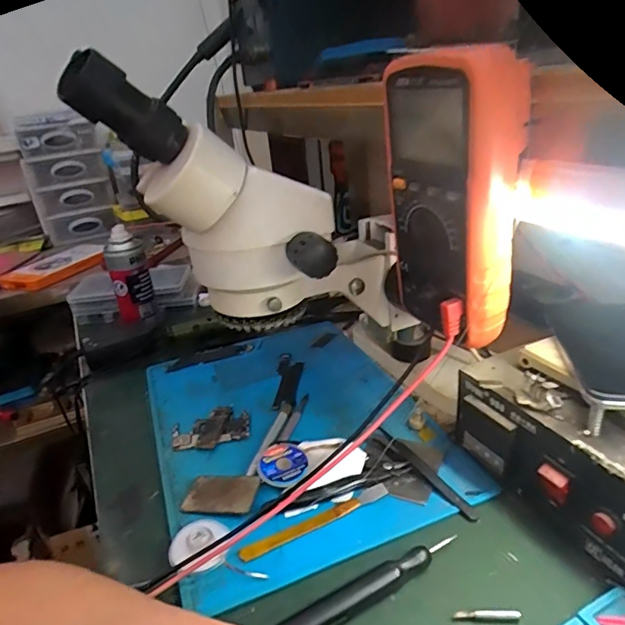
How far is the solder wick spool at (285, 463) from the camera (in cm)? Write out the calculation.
Edge pixels: (257, 465), (308, 465)
Real span ≈ 4.4 cm
Span in pixels = 308 - 257 = 51 px
Focal length ≈ 480 px
Distance from the camera = focal length · real span / span in pixels = 480 · 4.4 / 51 = 41.4 cm
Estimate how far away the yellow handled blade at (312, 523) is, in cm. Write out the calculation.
Edge pixels: (239, 557), (386, 488)
Real span ≈ 12.5 cm
Span in pixels = √((386 - 239)² + (557 - 488)²) = 162 px
Distance from the camera = focal length · real span / span in pixels = 480 · 12.5 / 162 = 37.0 cm
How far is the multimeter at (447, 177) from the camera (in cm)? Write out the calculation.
Edge pixels: (467, 44), (467, 348)
Real span ≈ 19.6 cm
Span in pixels = 348 - 44 = 304 px
Distance from the camera = focal length · real span / span in pixels = 480 · 19.6 / 304 = 30.9 cm
